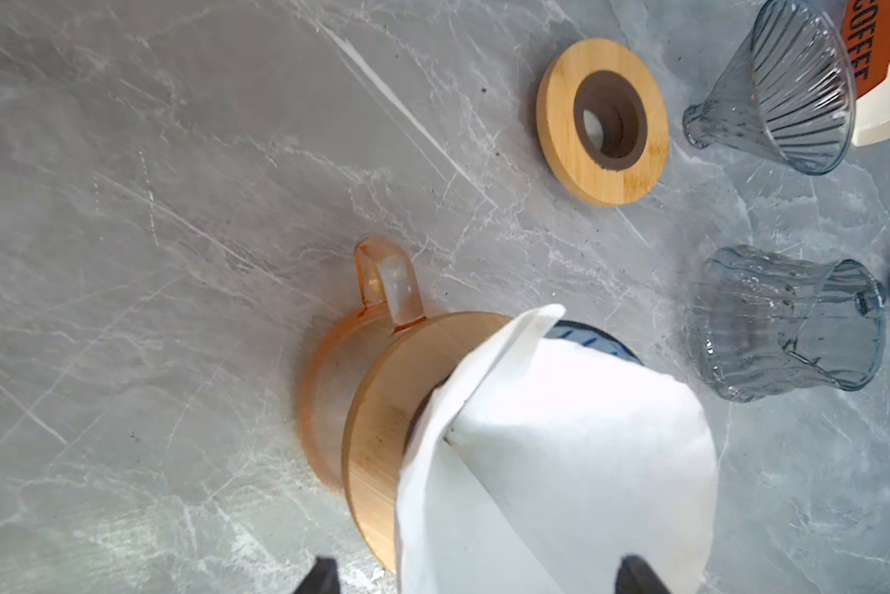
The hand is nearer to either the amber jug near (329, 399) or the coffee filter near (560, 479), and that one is the coffee filter.
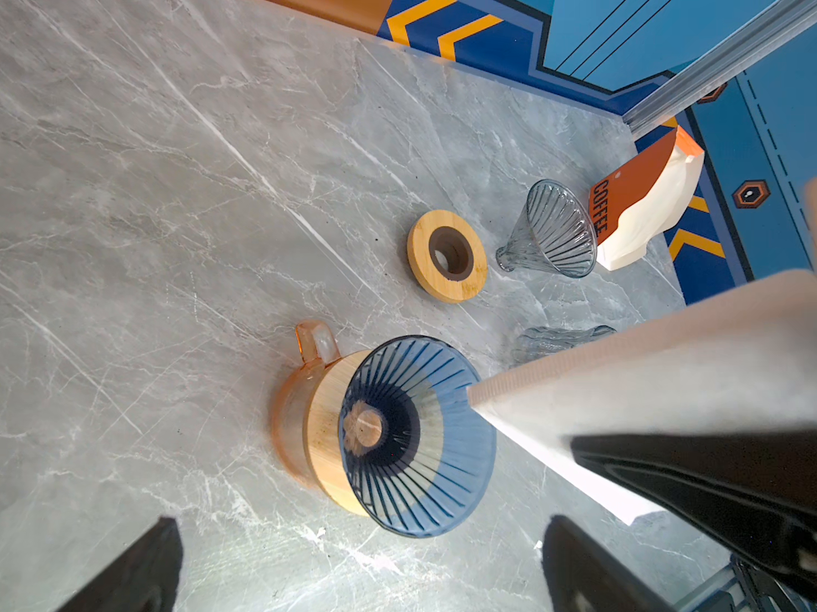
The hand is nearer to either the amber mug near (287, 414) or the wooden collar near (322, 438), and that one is the wooden collar.
